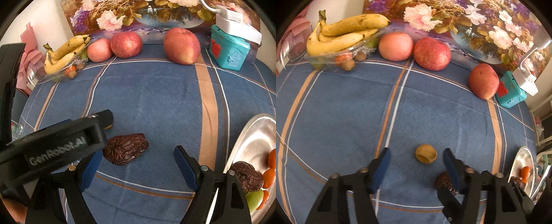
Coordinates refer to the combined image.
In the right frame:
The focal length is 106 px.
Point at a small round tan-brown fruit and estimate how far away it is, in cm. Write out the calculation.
Position in the image: (426, 153)
Opposite edges: (418, 146), (433, 162)
Span in the image = √((433 − 418)² + (162 − 146)²) = 22 px
True span ≈ 2.6 cm
Distance = focal length × true span / span in the image = 106 × 2.6 / 22 = 12.5 cm
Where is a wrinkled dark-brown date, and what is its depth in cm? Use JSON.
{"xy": [444, 181], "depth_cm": 10.6}
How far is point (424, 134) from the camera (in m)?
0.141
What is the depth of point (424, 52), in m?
0.161
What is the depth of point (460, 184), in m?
0.064
